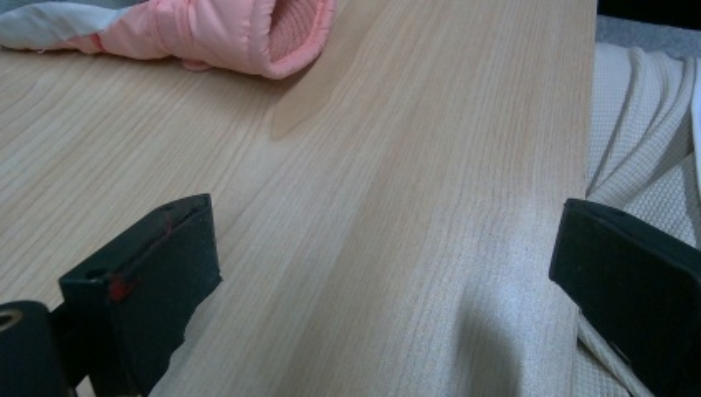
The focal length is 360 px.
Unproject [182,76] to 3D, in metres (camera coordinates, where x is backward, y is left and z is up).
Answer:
(-0.180, 0.085, 0.061)

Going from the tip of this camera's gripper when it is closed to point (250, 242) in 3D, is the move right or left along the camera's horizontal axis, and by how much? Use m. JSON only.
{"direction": "left", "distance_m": 0.046}

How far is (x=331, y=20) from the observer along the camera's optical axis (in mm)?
188

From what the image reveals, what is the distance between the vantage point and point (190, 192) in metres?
0.14

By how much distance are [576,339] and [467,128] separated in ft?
0.30

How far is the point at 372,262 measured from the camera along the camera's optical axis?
0.409 feet

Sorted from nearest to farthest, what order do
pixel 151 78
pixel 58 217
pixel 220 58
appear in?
pixel 58 217 < pixel 220 58 < pixel 151 78

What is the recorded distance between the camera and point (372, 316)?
0.376 feet

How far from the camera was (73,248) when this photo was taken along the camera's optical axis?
12.8cm

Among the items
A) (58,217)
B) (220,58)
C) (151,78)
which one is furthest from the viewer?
(151,78)

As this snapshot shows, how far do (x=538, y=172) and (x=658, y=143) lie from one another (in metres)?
0.12

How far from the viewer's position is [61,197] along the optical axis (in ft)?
0.46

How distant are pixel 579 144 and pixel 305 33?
0.14m

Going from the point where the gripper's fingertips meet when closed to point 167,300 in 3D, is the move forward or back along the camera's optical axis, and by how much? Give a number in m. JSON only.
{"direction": "back", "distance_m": 0.043}

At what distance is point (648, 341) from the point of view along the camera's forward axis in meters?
0.07

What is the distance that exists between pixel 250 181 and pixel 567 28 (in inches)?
7.56

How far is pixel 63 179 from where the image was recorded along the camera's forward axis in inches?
5.73

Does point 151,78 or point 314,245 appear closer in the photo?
point 314,245

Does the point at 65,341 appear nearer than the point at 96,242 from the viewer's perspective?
Yes

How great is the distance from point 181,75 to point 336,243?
124 millimetres

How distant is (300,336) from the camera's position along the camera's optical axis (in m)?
0.11

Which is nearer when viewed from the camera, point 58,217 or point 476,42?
point 58,217

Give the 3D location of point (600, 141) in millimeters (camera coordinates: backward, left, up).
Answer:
(-213, -150, 34)

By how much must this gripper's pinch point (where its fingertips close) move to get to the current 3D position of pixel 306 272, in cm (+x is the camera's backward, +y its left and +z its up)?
(-0.9, 2.5, -1.8)

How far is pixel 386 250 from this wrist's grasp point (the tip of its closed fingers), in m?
0.02

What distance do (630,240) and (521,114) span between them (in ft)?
0.36

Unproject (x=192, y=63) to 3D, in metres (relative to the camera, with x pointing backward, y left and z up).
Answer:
(-0.179, 0.079, 0.068)
